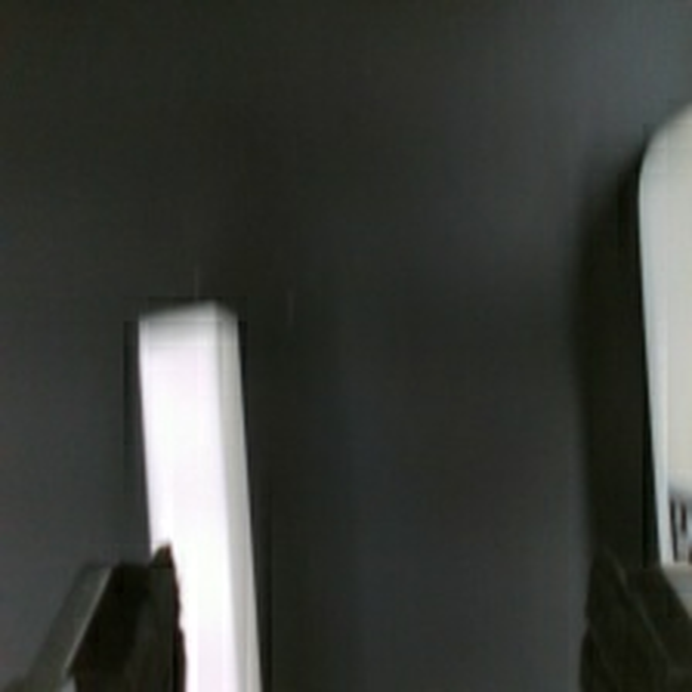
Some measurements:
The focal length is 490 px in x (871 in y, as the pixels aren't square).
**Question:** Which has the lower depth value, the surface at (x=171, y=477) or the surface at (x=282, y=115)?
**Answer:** surface at (x=171, y=477)

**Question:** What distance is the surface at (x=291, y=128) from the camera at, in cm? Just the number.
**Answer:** 16.6

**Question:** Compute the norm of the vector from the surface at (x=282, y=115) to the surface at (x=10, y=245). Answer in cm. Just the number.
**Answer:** 9.4

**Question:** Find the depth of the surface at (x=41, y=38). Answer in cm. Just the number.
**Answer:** 16.5

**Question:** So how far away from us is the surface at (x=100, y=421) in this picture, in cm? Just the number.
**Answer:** 16.2

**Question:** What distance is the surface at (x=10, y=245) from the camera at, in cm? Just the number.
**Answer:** 16.3

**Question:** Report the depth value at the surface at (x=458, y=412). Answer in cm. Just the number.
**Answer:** 16.4

